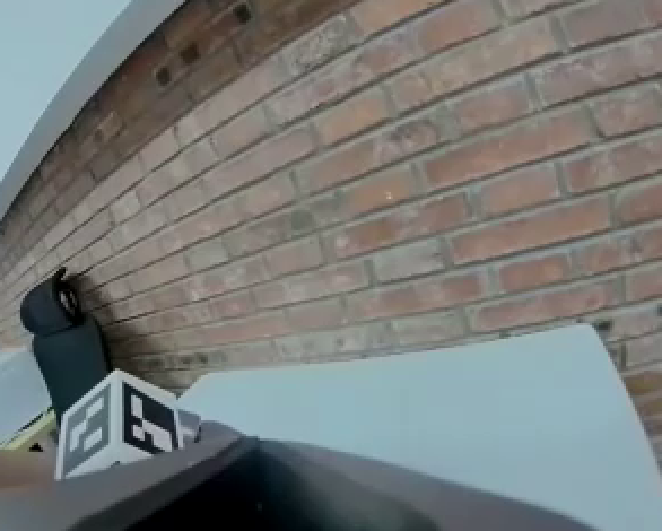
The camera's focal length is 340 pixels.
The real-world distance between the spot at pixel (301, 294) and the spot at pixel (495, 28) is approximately 497 millimeters.
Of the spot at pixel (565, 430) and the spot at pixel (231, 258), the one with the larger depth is the spot at pixel (231, 258).
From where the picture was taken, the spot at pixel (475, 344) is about 524 millimeters away.
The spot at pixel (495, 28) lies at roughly 372 millimeters from the camera.
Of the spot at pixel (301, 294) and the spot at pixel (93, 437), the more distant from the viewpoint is the spot at pixel (301, 294).
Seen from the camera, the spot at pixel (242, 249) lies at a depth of 612 millimeters.
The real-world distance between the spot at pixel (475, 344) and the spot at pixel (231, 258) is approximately 452 millimeters.
